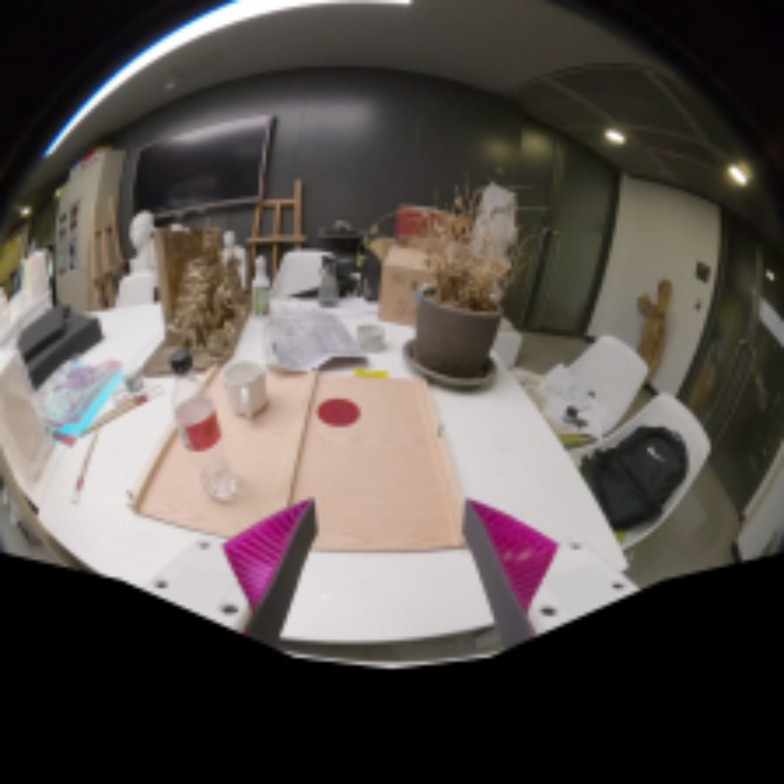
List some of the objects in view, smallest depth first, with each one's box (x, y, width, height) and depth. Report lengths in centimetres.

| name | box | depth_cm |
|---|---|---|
| clear plastic bottle | [172, 350, 66, 150] | 32.5 |
| wooden board | [133, 371, 333, 182] | 49.3 |
| white mug | [224, 360, 42, 56] | 60.5 |
| red round coaster | [318, 399, 42, 28] | 63.5 |
| potted dried plant | [413, 192, 112, 186] | 70.2 |
| brown carved sculpture | [164, 242, 84, 118] | 79.6 |
| newspaper | [266, 312, 102, 59] | 87.3 |
| clear plastic bottle | [252, 256, 18, 62] | 94.9 |
| cardboard box | [378, 245, 56, 81] | 98.2 |
| clear plastic bottle | [318, 256, 22, 52] | 111.7 |
| white chair | [570, 336, 78, 98] | 117.7 |
| white chair | [270, 248, 59, 50] | 182.8 |
| wooden easel | [248, 178, 60, 102] | 215.5 |

